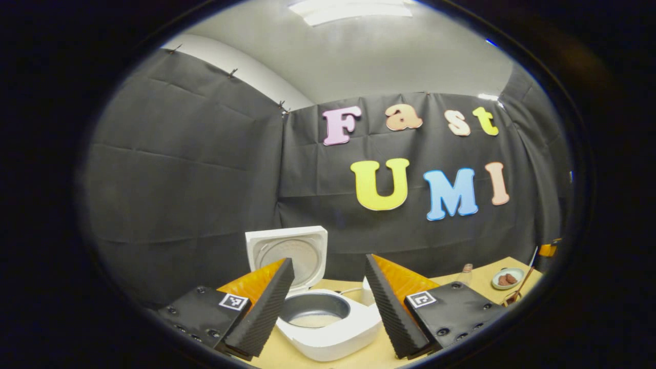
[request] Would you say the spot at (299, 82) sits under 2000 mm away from the camera?
[reply] No
[request] Depth check: is the spot at (291, 72) in front of the spot at (383, 135) from the camera's point of view?
[reply] No
[request] Distance, the spot at (299, 82) to the spot at (350, 165)?
[reply] 2805 mm
[request] Is distance camera to the spot at (244, 260) smaller than 500 mm?
[reply] No
[request] Give the depth of the spot at (341, 103) relative to the camera.
[reply] 1192 mm
